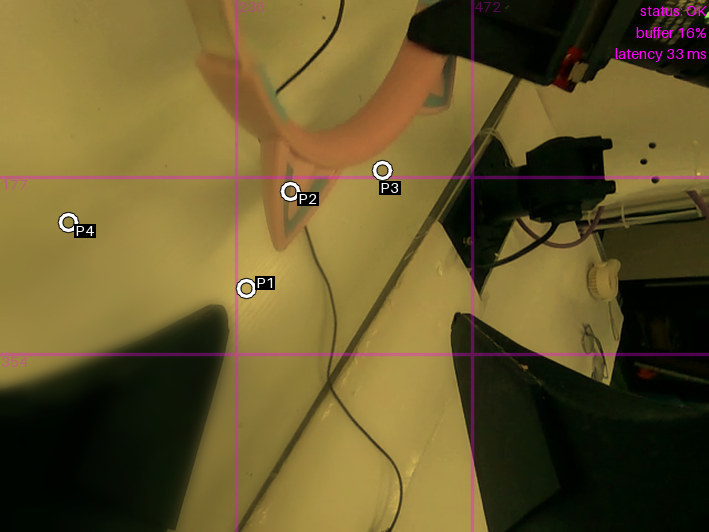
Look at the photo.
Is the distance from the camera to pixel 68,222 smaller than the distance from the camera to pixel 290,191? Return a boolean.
false

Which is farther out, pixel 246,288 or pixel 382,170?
pixel 382,170

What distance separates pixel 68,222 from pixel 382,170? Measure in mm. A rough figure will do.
285 mm

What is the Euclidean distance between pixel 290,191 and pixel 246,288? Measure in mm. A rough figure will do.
144 mm

